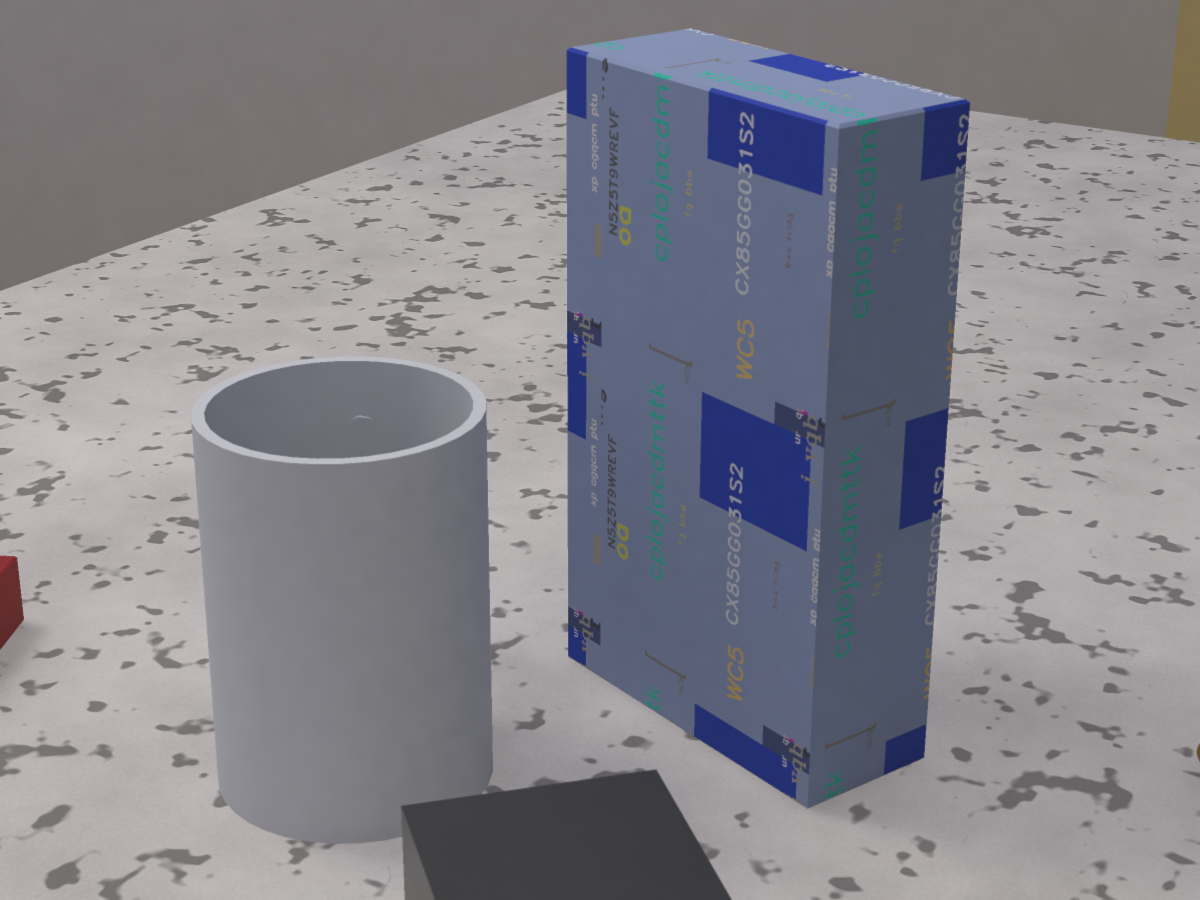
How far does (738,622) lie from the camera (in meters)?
0.518

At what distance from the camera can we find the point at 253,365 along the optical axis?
79.4 cm

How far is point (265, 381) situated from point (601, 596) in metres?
0.108

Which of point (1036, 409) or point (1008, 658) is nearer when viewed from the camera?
point (1008, 658)

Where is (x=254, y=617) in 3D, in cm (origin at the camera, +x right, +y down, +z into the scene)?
(-7.7, 3.8, 48.2)

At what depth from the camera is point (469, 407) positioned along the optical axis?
0.504m

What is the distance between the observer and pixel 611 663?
567 millimetres

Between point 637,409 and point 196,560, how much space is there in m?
0.174

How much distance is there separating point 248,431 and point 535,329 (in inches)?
12.75

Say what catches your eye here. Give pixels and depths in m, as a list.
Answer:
- box (760, 396): 0.491 m

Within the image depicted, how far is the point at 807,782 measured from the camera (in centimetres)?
51.0

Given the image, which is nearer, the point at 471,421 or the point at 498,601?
the point at 471,421

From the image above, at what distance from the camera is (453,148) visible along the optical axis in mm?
1084

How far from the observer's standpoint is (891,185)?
1.523ft

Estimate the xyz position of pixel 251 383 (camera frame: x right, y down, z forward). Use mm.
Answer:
(-83, -16, 513)

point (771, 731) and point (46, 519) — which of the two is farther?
point (46, 519)

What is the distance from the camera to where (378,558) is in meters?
0.473

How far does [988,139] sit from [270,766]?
2.319ft
